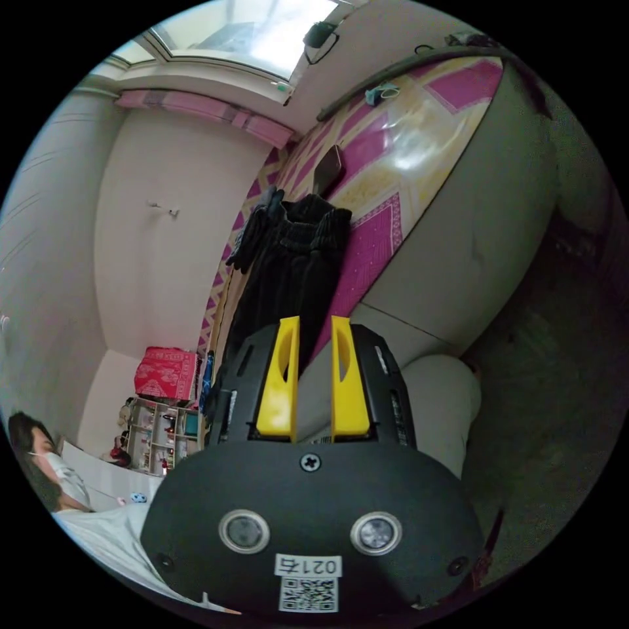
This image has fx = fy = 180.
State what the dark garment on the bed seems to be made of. It seems to be made of soft fabric.
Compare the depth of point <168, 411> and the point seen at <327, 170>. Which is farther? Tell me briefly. Point <168, 411> is more distant.
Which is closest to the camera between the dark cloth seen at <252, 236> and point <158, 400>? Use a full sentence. The dark cloth seen at <252, 236> is closer to the camera.
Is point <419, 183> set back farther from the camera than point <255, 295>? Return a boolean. false
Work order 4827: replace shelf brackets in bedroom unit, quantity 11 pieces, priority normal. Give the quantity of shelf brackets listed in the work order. The work order lists 11 pieces.
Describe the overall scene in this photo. A fisheye view shows a small room with a bed covered in a pink and yellow patterned cover, with dark clothing laid on it. A black gripper with two yellow fingers fills the lower middle, and a person wearing a face mask is at the lower left. A window is at the top, and shelves holding small items stand below a red patterned bag or box.
